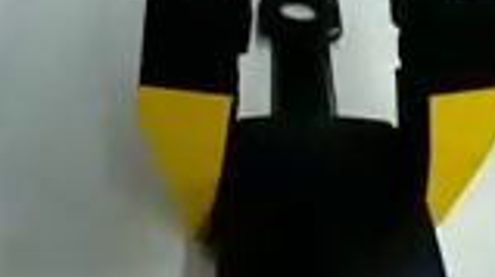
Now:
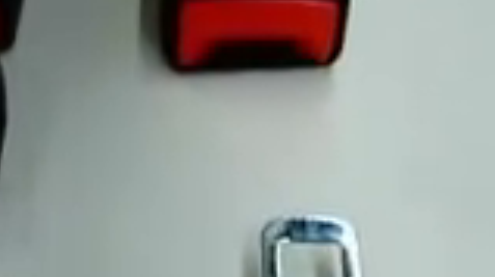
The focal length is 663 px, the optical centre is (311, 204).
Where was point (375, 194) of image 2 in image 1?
out of view
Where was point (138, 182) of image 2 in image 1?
out of view
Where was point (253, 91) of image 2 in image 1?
out of view
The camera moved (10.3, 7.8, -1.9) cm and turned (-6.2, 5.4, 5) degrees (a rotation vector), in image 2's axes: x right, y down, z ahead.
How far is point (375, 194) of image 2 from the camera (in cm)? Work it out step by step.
Match in image 1: out of view, so can't triangulate
Depth ≈ 17.9 cm
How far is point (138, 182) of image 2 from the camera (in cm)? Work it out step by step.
Match in image 1: out of view, so can't triangulate
Depth ≈ 17.1 cm
